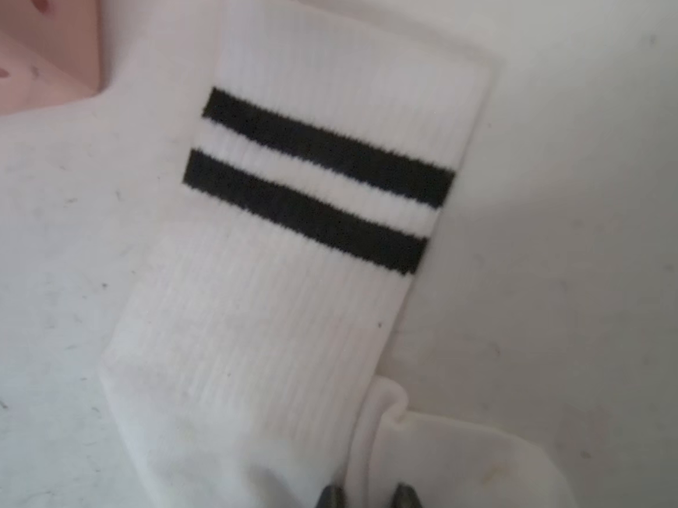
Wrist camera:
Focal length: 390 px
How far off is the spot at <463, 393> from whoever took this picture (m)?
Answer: about 0.099 m
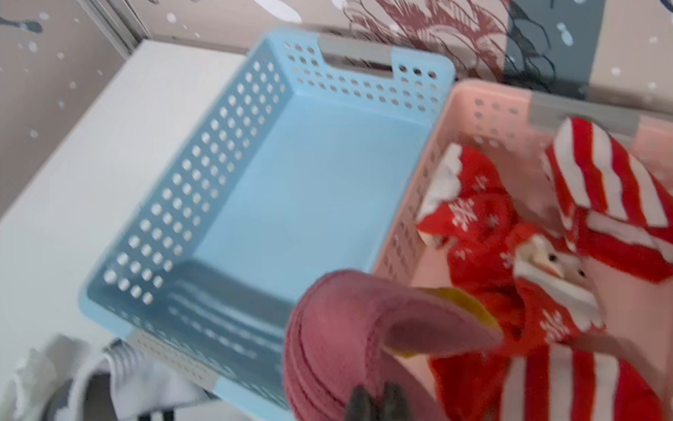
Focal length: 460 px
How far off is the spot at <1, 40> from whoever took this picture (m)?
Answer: about 0.561 m
